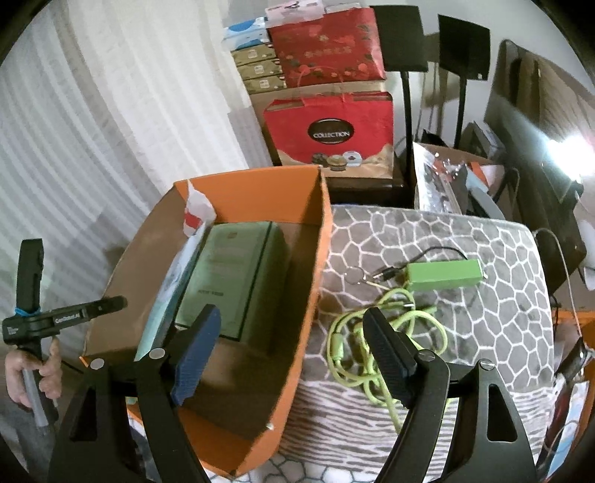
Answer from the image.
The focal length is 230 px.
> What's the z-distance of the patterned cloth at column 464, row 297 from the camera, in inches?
8.0
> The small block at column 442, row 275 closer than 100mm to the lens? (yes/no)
No.
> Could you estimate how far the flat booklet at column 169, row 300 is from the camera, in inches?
7.9
